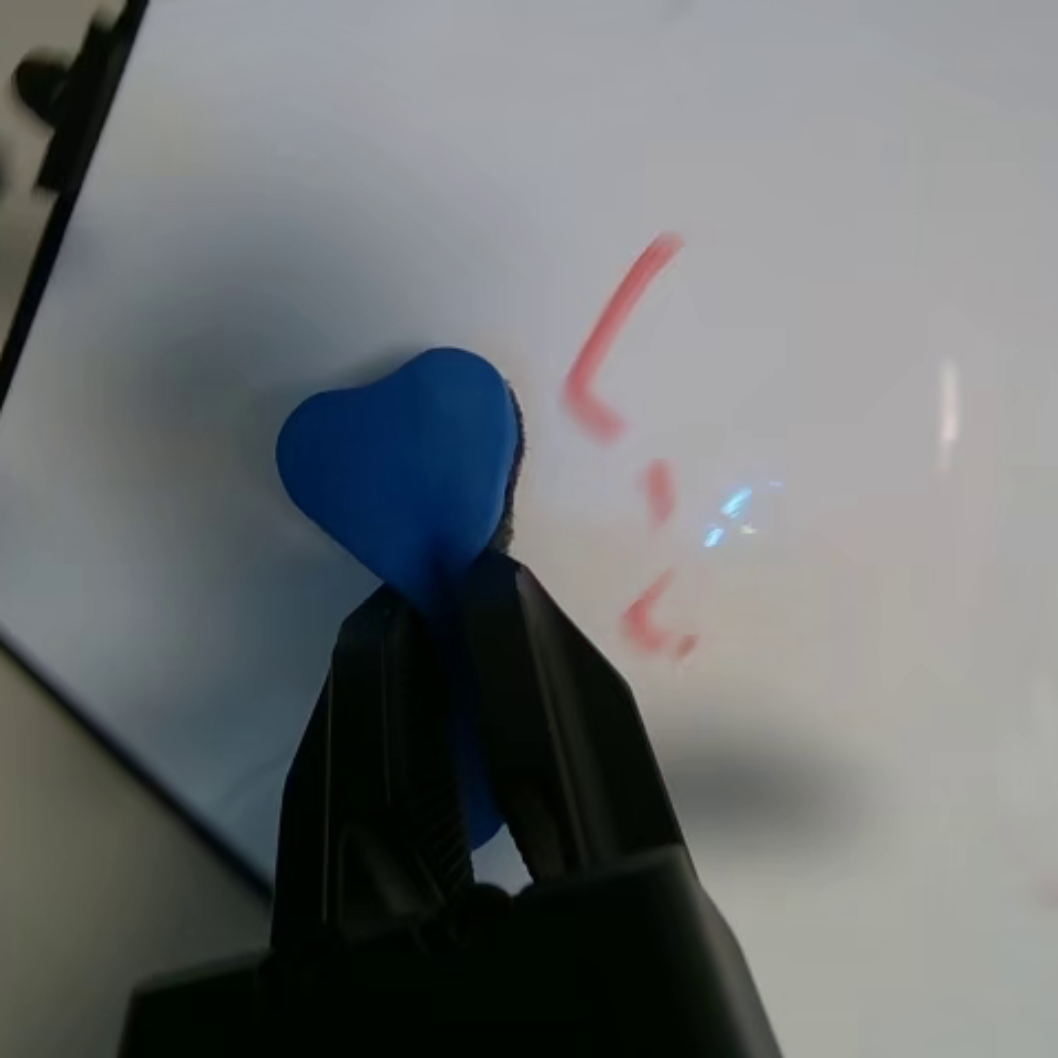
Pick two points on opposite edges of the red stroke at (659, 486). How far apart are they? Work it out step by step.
Physical span ~ 1.0 cm
Edge pixels: (654, 462), (666, 520)
Span in the image = sqrt((666 - 654)**2 + (520 - 462)**2) = 59 px
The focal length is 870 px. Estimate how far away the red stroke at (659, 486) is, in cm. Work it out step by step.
Depth = focal length * physical span / span in the image = 870 * 1.0 / 59 = 14.7 cm
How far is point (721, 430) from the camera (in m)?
0.14
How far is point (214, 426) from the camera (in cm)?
17.3
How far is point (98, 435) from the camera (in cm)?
18.2
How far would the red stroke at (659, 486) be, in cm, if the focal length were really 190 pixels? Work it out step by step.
Depth = focal length * physical span / span in the image = 190 * 1.0 / 59 = 3.2 cm
